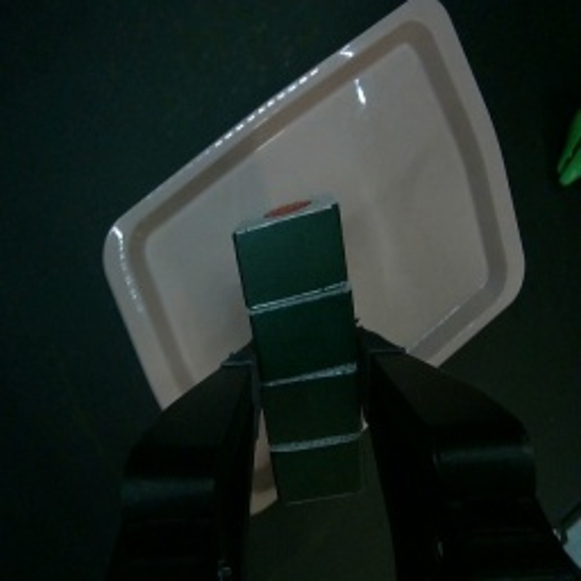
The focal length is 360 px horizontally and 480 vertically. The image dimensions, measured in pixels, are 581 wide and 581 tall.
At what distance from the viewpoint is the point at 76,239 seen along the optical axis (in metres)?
0.191

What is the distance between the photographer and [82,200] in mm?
189

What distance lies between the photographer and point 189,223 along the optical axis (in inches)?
7.63

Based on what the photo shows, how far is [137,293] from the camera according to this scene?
187mm

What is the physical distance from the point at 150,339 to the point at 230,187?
75mm

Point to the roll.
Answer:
(302,364)

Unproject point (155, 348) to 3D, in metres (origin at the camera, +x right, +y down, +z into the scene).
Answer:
(-0.073, 0.022, 0.190)

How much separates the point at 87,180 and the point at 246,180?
8.5 centimetres

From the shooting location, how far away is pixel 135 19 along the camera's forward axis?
18.5cm

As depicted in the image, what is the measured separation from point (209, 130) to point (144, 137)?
0.035 metres

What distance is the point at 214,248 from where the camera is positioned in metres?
0.195

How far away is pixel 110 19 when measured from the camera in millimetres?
184

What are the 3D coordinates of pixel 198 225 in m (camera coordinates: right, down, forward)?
(-0.051, -0.028, 0.194)

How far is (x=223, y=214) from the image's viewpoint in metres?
0.196
